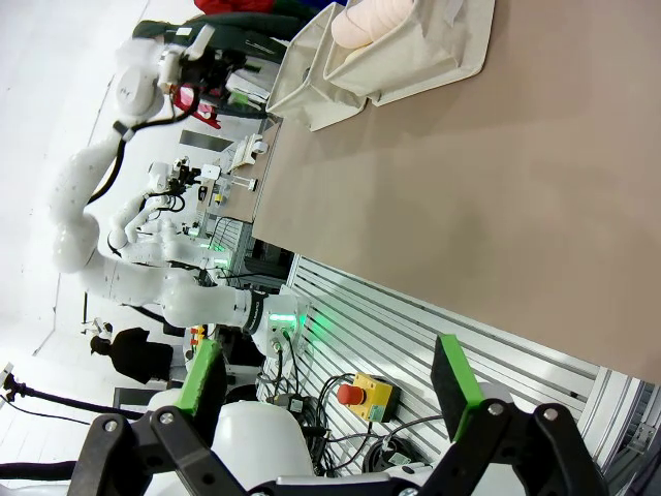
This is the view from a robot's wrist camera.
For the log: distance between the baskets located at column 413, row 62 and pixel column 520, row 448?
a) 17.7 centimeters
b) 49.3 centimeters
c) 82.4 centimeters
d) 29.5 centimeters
b

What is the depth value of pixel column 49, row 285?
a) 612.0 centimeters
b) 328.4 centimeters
b

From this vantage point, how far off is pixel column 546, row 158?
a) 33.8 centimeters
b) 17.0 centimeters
a

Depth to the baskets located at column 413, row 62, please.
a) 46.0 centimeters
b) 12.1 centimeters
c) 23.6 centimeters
a

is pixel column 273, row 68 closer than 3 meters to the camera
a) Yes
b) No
a

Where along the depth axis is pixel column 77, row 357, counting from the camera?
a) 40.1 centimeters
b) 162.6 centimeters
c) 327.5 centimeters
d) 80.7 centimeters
c

